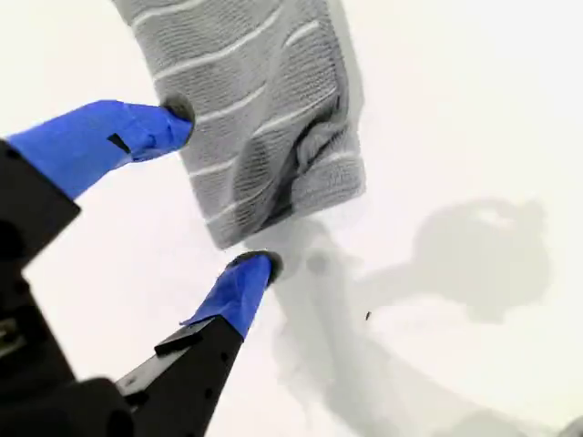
Relative to the camera, point (404, 198) sits at a depth of 18.7 cm.
The 3D distance between point (542, 164) and point (561, 266) comes to 4.3 cm.
Straight-line distance, point (496, 350) to point (483, 420): 3.6 cm.
A straight line from point (500, 276) to point (404, 198) would be 5.3 cm long.
The camera's distance to point (483, 420) comes out to 19.3 cm.
The photo places point (373, 152) at a depth of 18.4 cm.
Point (496, 350) has a depth from the camera of 18.7 cm.
The camera's distance to point (542, 164) comes out to 16.4 cm.
